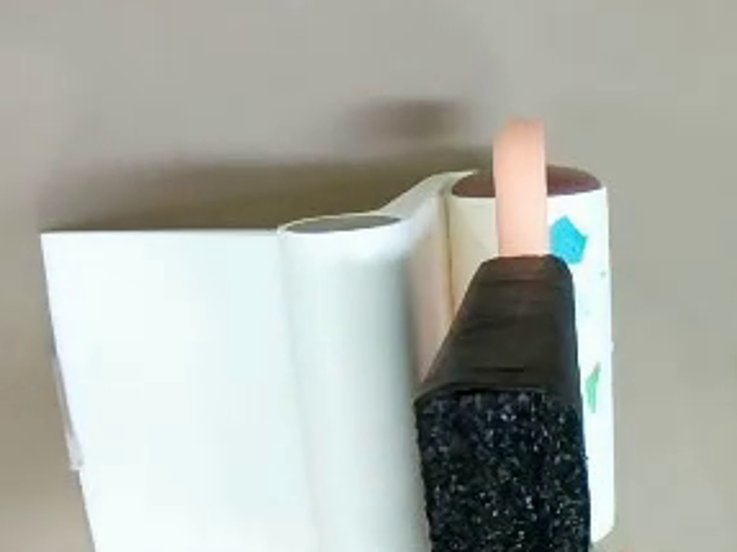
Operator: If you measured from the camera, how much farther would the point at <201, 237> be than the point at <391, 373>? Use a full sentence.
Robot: From the camera, the point at <201, 237> is more distant than the point at <391, 373> by 3.0 cm.
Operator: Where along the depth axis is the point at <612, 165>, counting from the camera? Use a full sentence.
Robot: Relative to the camera, the point at <612, 165> sits at a depth of 30.4 cm.
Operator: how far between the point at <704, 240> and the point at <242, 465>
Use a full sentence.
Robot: The point at <704, 240> and the point at <242, 465> sit about 19.8 cm from each other.
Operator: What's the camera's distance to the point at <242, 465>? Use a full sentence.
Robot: In camera coordinates, the point at <242, 465> has a depth of 21.3 cm.
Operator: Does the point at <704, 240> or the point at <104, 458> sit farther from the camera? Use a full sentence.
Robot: In this photo, of the point at <704, 240> and the point at <104, 458>, the more distant one is the point at <704, 240>.
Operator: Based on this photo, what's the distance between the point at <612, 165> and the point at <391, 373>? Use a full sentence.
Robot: From the point at <612, 165> to the point at <391, 373> it is 15.8 cm.
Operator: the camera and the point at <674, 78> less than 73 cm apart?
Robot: yes
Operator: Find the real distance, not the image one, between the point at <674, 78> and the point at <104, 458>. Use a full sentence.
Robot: The straight-line distance between the point at <674, 78> and the point at <104, 458> is 22.4 cm.
